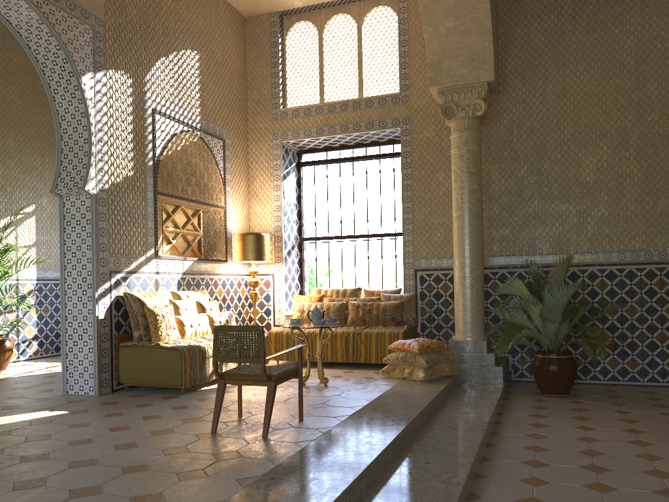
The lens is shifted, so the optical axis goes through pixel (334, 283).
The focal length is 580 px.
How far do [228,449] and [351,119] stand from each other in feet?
28.9

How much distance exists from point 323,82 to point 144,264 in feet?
20.1

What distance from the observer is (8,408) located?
8.12 metres

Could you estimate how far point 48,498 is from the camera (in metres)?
4.53

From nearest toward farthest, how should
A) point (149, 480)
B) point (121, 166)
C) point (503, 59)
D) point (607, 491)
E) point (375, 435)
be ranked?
point (149, 480), point (607, 491), point (375, 435), point (121, 166), point (503, 59)

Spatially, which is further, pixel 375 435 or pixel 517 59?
pixel 517 59

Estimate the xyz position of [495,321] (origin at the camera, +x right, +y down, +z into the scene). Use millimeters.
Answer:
(3253, 779, 11687)

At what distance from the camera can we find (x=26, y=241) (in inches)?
542

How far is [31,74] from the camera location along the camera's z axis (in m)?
14.0

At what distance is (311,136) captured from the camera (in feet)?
42.8

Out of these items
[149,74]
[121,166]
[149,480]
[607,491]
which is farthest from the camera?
[149,74]

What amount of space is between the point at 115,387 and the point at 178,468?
15.0 ft

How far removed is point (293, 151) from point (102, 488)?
10440 mm

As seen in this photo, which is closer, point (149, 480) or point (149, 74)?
point (149, 480)

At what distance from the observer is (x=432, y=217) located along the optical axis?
1213 centimetres

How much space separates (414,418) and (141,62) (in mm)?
7605

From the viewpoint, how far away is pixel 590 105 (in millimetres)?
11064

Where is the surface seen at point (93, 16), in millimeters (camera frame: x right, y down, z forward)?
(-3748, -4148, 8980)

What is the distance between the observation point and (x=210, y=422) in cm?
700

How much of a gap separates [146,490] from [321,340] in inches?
197

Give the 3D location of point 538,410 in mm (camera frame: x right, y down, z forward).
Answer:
(3157, 1970, 8945)

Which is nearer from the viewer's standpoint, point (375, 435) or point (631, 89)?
point (375, 435)

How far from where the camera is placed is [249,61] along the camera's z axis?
44.6ft
